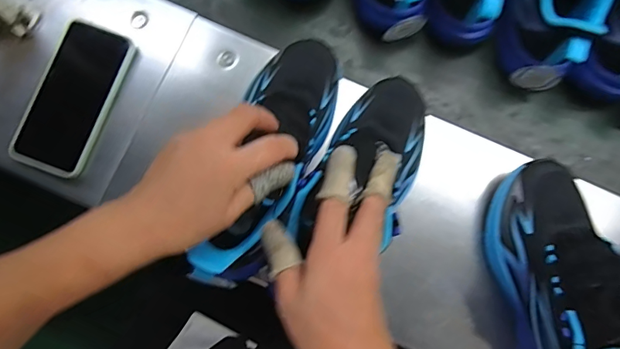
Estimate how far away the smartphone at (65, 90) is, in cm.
45.9
